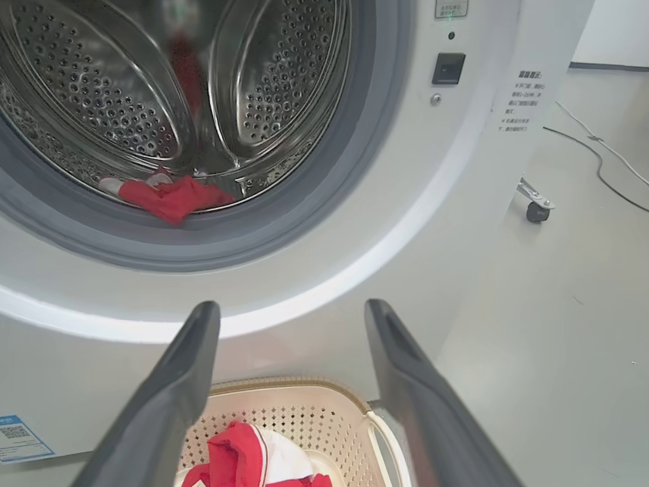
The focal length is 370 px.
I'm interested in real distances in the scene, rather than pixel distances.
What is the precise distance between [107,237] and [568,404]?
77.9 centimetres

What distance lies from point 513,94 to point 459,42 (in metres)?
0.056

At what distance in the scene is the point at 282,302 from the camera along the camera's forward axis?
345 mm

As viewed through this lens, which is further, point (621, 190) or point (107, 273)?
point (621, 190)

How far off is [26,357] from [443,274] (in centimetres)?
39.6

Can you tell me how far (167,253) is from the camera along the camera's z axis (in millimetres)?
286

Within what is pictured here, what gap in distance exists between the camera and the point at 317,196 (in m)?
0.286

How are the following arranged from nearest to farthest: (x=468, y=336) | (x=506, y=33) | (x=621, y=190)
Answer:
(x=506, y=33), (x=468, y=336), (x=621, y=190)

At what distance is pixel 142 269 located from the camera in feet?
0.948

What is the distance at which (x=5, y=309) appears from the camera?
10.16 inches

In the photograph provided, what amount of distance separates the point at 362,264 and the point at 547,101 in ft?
0.586

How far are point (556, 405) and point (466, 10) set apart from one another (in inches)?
26.92

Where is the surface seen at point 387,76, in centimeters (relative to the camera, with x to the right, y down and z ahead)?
(4.1, -10.9, 25.4)

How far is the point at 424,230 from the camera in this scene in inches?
12.63

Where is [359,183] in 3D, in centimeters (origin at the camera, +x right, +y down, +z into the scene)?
(2.7, -4.6, 29.3)

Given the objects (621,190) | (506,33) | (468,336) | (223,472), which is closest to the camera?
(506,33)

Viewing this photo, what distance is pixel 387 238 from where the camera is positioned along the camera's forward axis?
32.9 cm

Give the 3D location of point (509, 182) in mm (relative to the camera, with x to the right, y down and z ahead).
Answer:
(148, -48, 313)

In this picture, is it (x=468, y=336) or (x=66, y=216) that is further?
(x=468, y=336)

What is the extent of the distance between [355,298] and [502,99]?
195mm

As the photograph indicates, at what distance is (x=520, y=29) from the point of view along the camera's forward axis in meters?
0.246

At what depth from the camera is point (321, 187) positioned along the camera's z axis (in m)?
0.284

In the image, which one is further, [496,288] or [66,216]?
[496,288]
